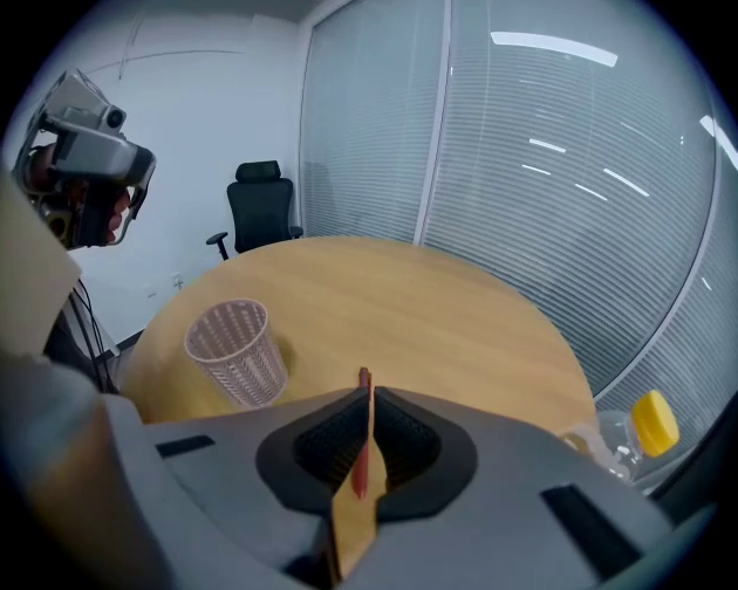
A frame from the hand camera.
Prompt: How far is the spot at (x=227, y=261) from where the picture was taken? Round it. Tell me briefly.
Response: In camera coordinates, the spot at (x=227, y=261) has a depth of 18 in.

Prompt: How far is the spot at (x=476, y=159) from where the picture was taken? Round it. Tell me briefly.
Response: In camera coordinates, the spot at (x=476, y=159) has a depth of 20 in.

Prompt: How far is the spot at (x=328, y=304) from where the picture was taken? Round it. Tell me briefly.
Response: In camera coordinates, the spot at (x=328, y=304) has a depth of 13 in.

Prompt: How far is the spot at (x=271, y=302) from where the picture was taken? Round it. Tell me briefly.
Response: In camera coordinates, the spot at (x=271, y=302) has a depth of 13 in.

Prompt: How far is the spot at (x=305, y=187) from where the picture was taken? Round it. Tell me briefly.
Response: In camera coordinates, the spot at (x=305, y=187) has a depth of 47 in.

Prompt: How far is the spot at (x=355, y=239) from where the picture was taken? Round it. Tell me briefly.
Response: In camera coordinates, the spot at (x=355, y=239) has a depth of 28 in.

